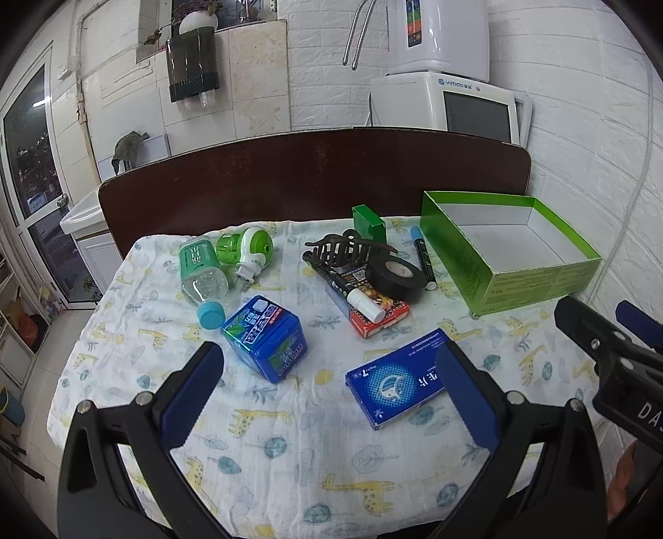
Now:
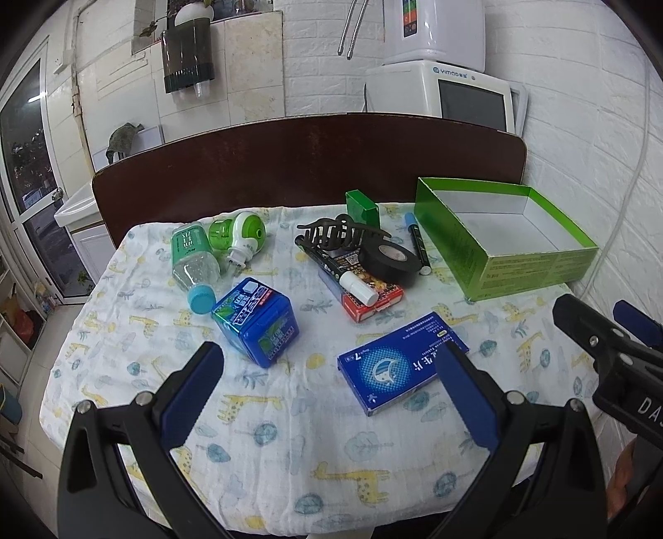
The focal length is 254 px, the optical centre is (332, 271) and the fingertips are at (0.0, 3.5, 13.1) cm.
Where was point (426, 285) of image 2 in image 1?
[432, 300]
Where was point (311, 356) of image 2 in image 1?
[320, 372]
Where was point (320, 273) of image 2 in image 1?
[328, 289]
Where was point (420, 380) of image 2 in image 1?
[425, 396]
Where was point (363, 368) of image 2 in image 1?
[370, 385]
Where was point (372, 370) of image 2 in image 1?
[379, 386]
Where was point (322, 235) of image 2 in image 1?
[329, 251]
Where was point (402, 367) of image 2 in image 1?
[407, 383]
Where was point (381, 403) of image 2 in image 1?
[387, 418]
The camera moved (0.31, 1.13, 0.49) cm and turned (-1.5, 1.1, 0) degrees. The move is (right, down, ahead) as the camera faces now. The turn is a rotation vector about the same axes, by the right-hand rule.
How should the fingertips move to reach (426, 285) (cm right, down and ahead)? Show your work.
Match in image 1: (432, 300)
Lens distortion: small
Without the rotation = (432, 300) rotated by (1.5, -1.1, 0) degrees = (426, 293)
Disparity in y = 293 - 285 = 8 px, too small to triangulate
Depth ~ 28.9 cm
Right of the camera ~ 11.3 cm
Down from the camera ~ 1.7 cm
From the fingertips = (right, down, depth) - fingertips = (11.3, 1.7, 28.9) - (0.0, 3.5, 13.1) = (11.3, -1.8, 15.8) cm
Would closing now pinch that exact spot? no
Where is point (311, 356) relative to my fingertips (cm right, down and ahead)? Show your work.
Match in image 1: (320, 372)
Lens distortion: small
Without the rotation = (320, 372) rotated by (1.5, -1.1, 0) degrees = (315, 364)
Disparity in y = 364 - 356 = 8 px, too small to triangulate
Depth ~ 22.3 cm
Right of the camera ~ -1.9 cm
Down from the camera ~ 7.8 cm
From the fingertips = (right, down, depth) - fingertips = (-1.9, 7.8, 22.3) - (0.0, 3.5, 13.1) = (-1.9, 4.3, 9.2) cm
Would closing now pinch that exact spot? no
